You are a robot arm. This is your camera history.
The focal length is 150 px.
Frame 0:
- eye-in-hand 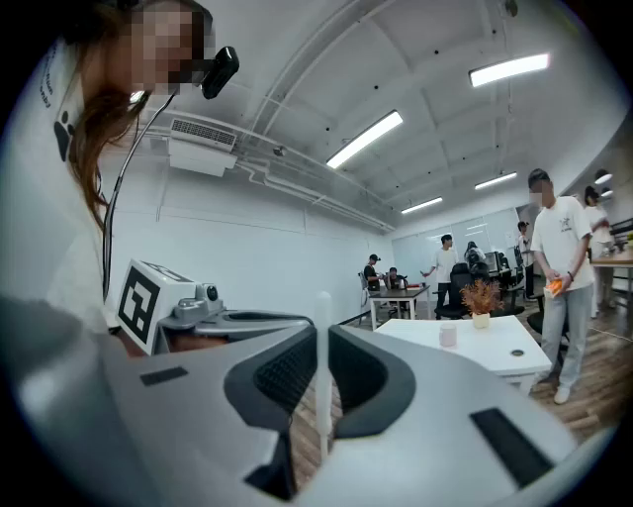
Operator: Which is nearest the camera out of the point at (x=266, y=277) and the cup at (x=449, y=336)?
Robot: the cup at (x=449, y=336)
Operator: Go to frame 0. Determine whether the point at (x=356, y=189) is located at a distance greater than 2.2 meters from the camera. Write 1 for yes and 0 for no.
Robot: 1
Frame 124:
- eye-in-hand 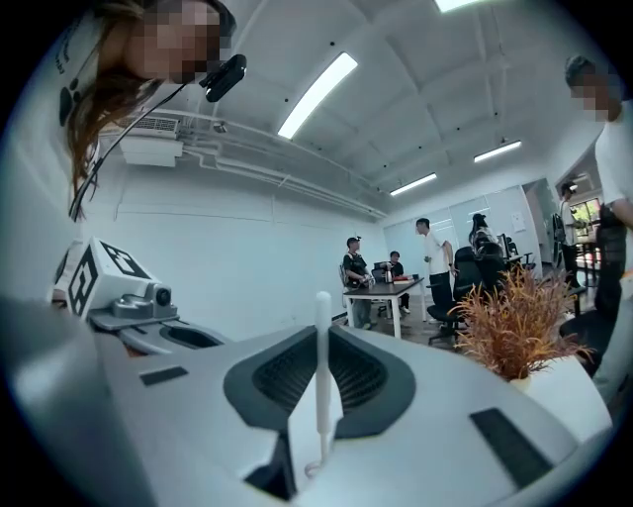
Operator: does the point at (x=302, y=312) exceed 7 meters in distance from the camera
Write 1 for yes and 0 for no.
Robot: 0
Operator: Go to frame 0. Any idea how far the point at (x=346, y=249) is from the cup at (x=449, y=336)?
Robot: about 3.44 meters
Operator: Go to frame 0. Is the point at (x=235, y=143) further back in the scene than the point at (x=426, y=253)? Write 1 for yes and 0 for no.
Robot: 0
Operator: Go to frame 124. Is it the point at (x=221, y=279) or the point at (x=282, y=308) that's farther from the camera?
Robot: the point at (x=282, y=308)
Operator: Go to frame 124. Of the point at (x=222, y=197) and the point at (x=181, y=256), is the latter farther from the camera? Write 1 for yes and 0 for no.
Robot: 0
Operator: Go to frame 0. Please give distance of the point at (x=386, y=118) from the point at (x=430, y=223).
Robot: about 4.41 meters
